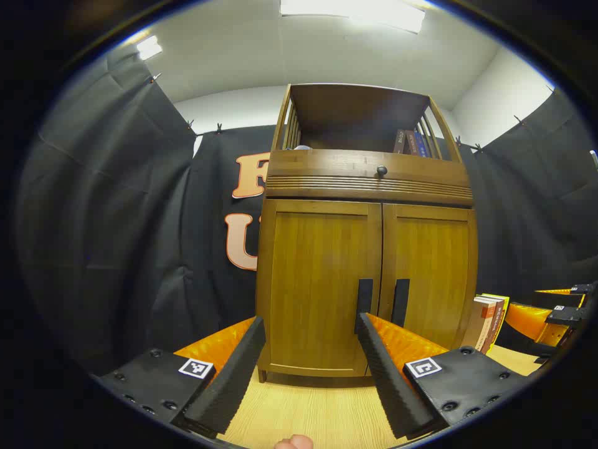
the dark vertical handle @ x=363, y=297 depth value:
38.4 centimetres
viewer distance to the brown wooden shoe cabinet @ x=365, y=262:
42.5 centimetres
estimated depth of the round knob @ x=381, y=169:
44.4 centimetres
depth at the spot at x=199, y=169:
109.2 centimetres
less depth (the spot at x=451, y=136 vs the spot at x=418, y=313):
The spot at x=418, y=313
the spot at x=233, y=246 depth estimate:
98.5 centimetres
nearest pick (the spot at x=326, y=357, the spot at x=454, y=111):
The spot at x=326, y=357
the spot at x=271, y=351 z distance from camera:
40.6 centimetres
